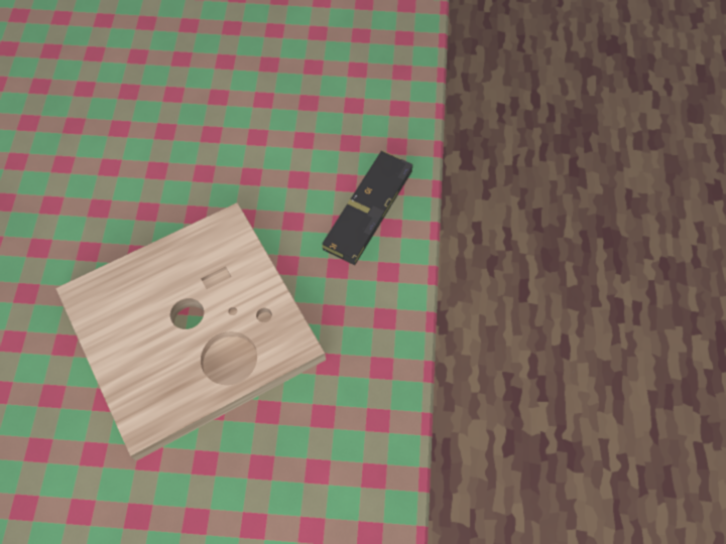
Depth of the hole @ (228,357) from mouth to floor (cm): 1.0 cm
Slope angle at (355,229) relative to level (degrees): 0°
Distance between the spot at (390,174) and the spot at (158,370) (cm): 22.1 cm
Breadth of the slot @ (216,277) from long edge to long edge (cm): 1.0 cm
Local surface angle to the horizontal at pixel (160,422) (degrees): 0°
